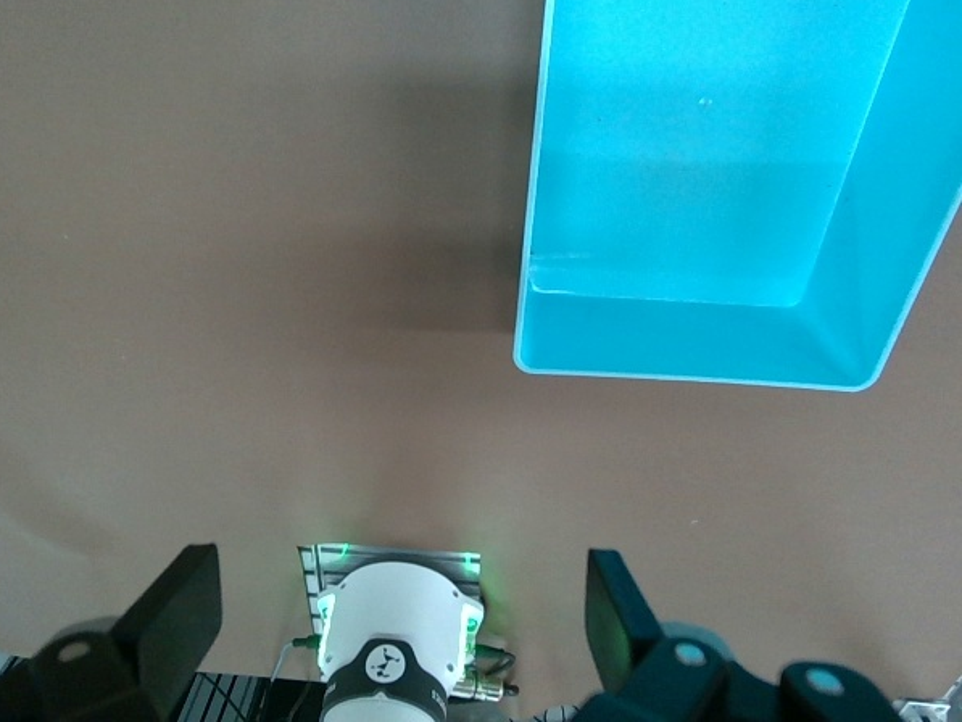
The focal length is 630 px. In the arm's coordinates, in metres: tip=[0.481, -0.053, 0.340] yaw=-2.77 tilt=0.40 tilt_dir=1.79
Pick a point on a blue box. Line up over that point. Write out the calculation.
Blue box: at (745, 182)
Going straight down, the gripper lands at: (459, 193)
Offset right in the picture ≈ 0.202 m
Offset up in the picture ≈ 0.012 m
Picture right, in the arm's axes = (cos(yaw), sin(yaw)) = (cos(-2.77), sin(-2.77)) = (-0.932, -0.363)
Picture up, in the arm's axes = (-sin(yaw), cos(yaw)) = (0.363, -0.932)
Move = offset right * picture right + offset up * picture up = 0.202 * (-0.932, -0.363) + 0.012 * (0.363, -0.932) = (-0.184, -0.085) m
New position = tip + move = (0.481, -0.053) + (-0.184, -0.085) = (0.297, -0.138) m
Distance to move = sqrt((-0.184)^2 + (-0.085)^2) = 0.203 m
Lined up to begin with (within 0.02 m)? 0.203 >= 0.02, so no
